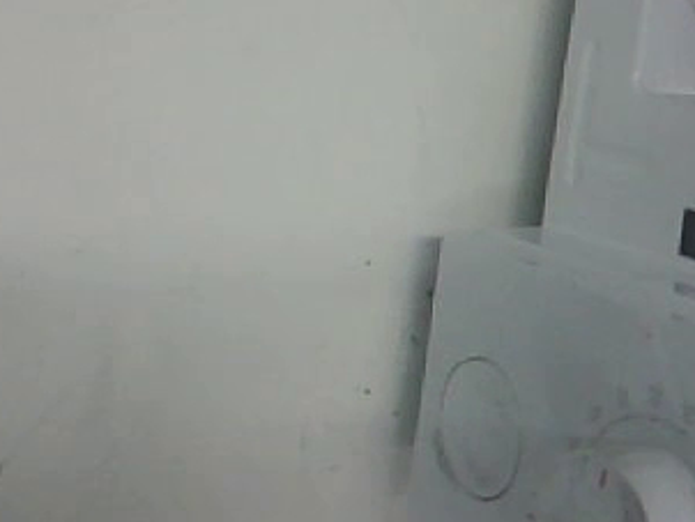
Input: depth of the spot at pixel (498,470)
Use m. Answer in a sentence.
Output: The spot at pixel (498,470) sits 0.302 m from the camera.
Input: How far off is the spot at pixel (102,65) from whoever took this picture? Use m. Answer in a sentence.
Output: The distance between the lens and the spot at pixel (102,65) is 0.285 m.
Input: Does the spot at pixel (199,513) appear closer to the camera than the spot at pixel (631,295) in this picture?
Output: no
